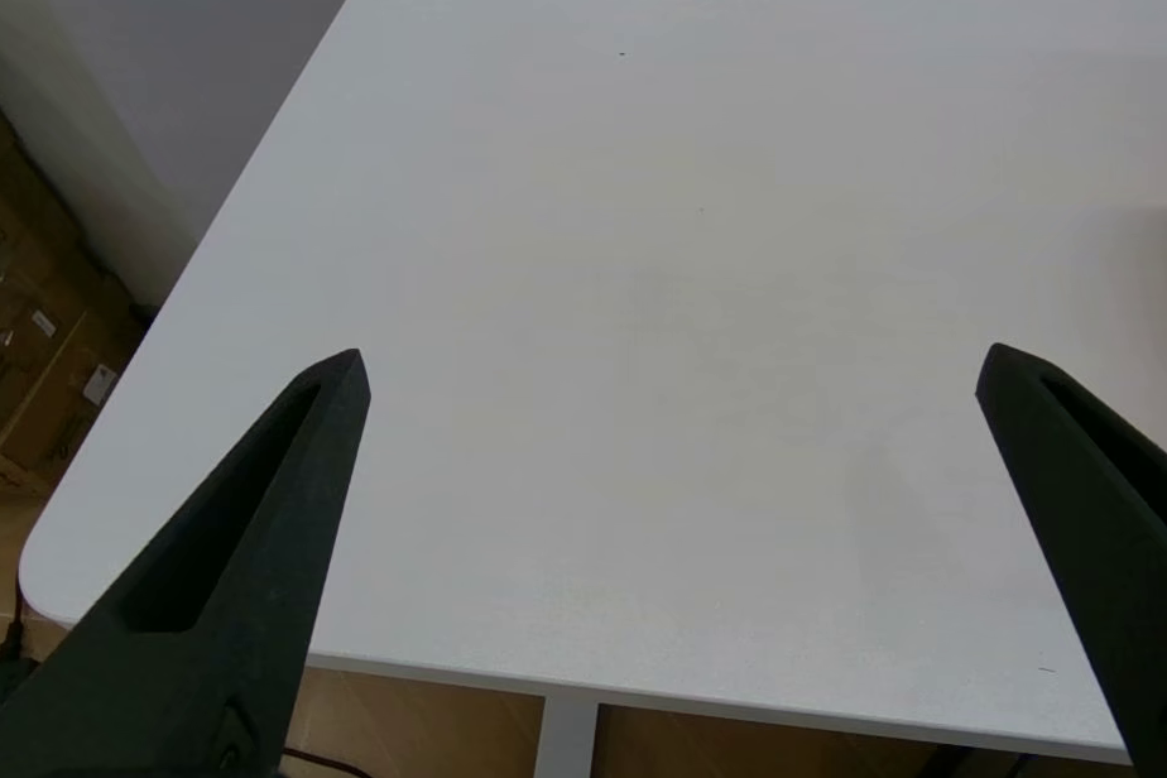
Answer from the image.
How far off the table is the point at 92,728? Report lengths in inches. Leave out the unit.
7.8
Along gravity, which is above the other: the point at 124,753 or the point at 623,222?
point at 124,753
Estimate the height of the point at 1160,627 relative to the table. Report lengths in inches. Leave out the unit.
7.2
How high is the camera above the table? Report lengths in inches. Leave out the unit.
10.4
